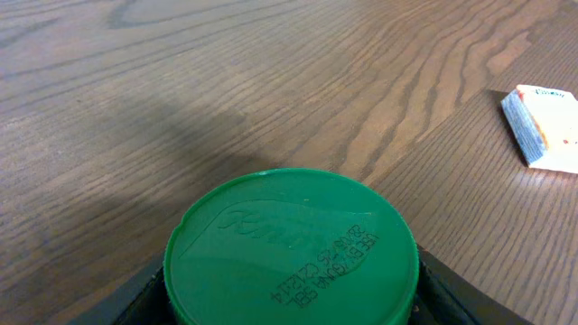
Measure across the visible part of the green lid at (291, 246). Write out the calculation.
Physical size ~ 6.1 cm
Endpoints: (167, 246), (415, 246)
Size in pixels = 415 - 167 = 248 px
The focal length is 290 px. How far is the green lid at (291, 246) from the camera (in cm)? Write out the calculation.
Depth = focal length * physical size / size in pixels = 290 * 6.1 / 248 = 7.1 cm
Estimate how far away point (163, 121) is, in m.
0.219
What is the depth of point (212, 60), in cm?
26.2
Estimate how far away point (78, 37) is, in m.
0.256
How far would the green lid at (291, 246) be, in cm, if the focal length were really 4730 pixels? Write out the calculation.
Depth = focal length * physical size / size in pixels = 4730 * 6.1 / 248 = 116.3 cm
